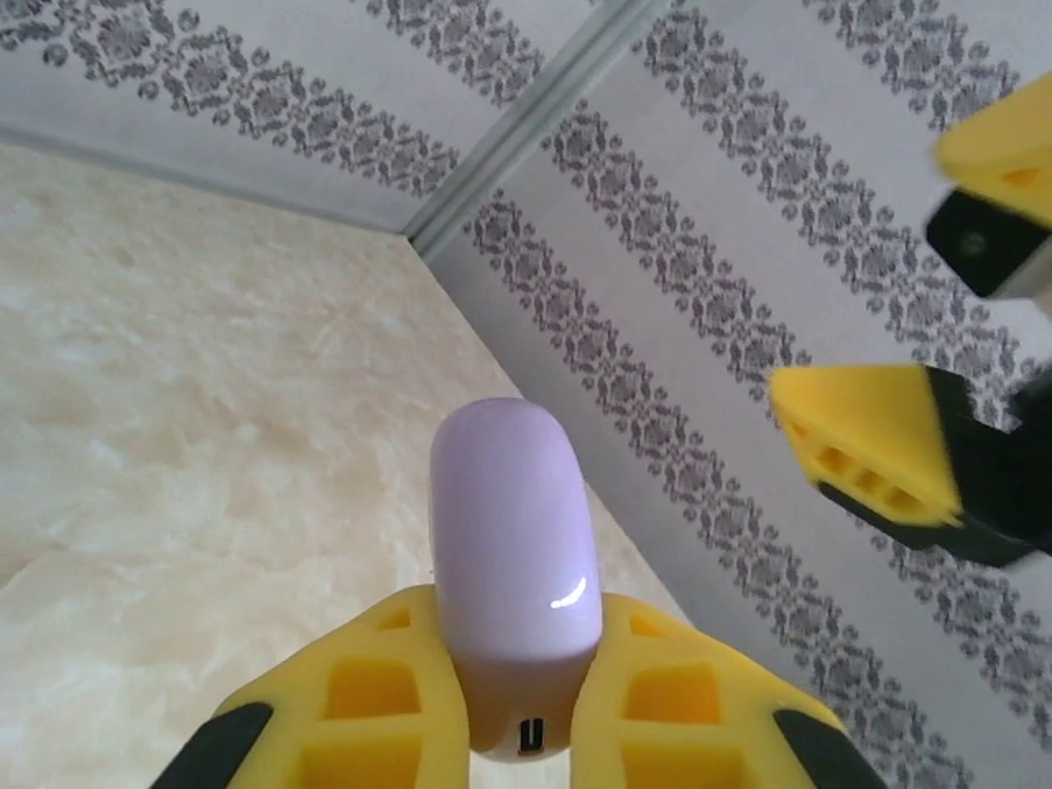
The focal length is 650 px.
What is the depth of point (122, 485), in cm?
28.4
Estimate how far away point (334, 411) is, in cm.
42.9
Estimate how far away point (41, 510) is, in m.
0.252
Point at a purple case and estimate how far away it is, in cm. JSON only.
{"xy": [510, 543], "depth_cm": 7.3}
